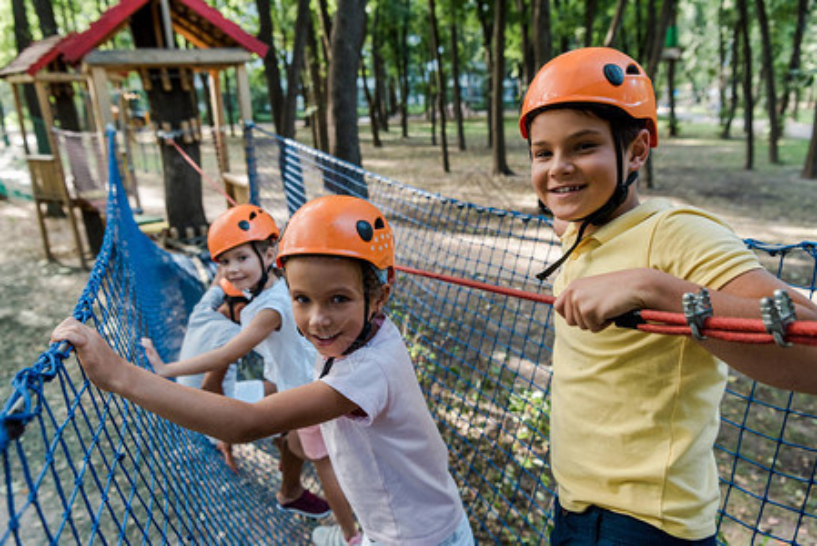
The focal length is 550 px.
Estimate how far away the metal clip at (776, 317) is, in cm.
78.4
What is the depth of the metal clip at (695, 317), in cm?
87.5
